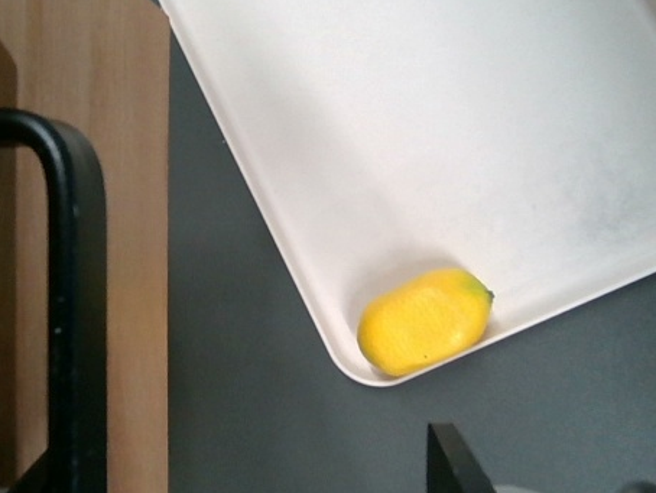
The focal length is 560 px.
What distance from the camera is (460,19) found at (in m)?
0.353

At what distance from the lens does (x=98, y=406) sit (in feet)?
0.379

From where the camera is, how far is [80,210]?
112 millimetres

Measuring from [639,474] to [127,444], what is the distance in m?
0.311

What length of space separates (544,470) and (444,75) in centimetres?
25.6

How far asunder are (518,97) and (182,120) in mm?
227

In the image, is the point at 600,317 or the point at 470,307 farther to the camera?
the point at 600,317

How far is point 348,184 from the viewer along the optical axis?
1.217 feet

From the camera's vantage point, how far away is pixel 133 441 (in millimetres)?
187

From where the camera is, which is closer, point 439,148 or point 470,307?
point 470,307

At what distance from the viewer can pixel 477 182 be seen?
1.166 feet

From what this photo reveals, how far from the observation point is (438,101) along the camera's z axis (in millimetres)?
358

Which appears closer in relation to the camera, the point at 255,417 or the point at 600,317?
the point at 600,317

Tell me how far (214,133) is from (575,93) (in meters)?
0.235

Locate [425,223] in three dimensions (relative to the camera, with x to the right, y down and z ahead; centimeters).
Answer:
(6.2, -1.5, 36.2)

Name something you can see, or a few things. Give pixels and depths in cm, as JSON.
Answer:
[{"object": "handle bar", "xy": [81, 328], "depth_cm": 11.0}]

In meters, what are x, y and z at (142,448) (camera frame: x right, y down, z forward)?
(-0.065, 0.071, 0.192)

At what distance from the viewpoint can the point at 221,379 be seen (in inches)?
15.70
